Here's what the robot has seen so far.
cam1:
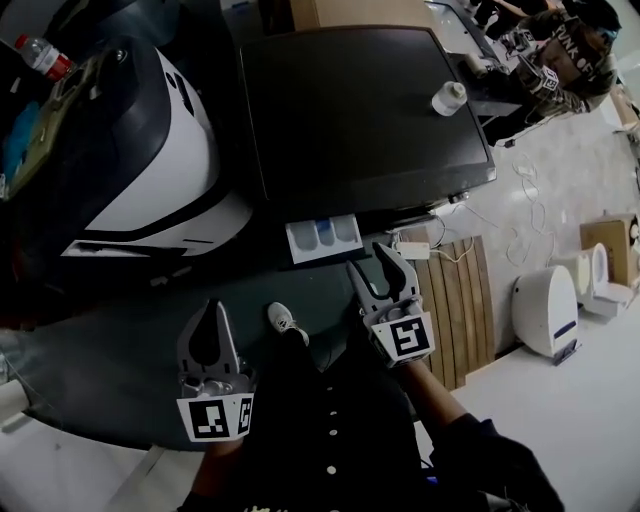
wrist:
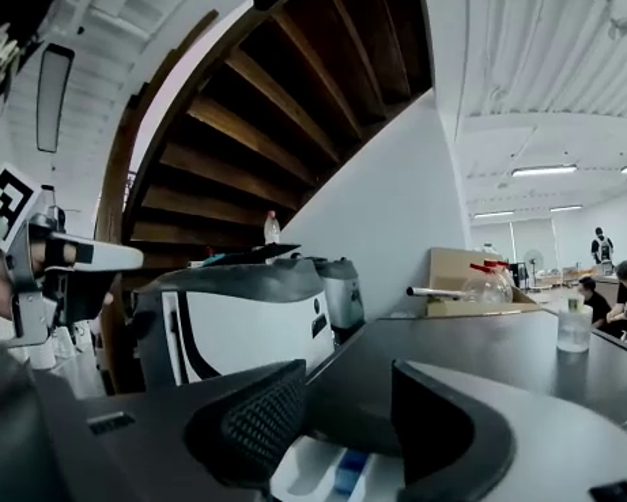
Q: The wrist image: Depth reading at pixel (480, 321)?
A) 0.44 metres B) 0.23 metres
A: A
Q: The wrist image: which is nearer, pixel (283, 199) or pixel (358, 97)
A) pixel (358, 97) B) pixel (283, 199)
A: A
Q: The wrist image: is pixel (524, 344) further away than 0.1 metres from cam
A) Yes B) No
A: A
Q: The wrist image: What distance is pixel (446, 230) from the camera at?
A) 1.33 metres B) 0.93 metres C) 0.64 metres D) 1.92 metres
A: A
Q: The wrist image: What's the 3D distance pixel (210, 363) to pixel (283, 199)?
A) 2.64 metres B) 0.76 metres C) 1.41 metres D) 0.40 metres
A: C
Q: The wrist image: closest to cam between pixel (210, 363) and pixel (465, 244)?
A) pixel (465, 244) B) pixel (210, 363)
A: B
